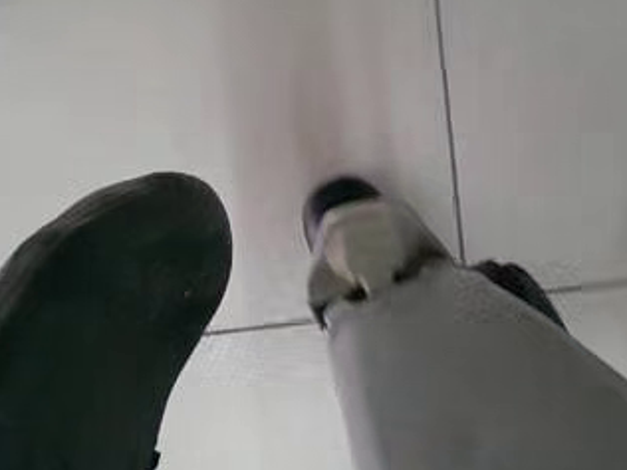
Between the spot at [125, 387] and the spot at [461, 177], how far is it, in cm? around 55.5 cm
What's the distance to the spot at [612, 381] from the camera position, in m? around 0.155 m
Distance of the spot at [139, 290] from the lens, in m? around 0.084 m
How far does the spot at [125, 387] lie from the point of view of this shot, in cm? around 8.0 cm
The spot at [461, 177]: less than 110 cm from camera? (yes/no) yes
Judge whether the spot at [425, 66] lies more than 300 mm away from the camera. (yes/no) yes
